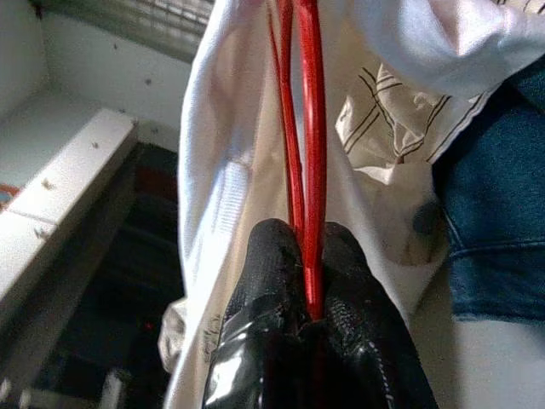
Relative to the camera, the spot at pixel 226,35 sits at a depth of 4.6 in.
The scene depth at the spot at pixel 220,136 is 5.3 in.
The depth of the spot at pixel 481,334 is 6.6 in.
Along the optical axis, the spot at pixel 492,228 lies beyond the spot at pixel 307,260 by 3.5 in.
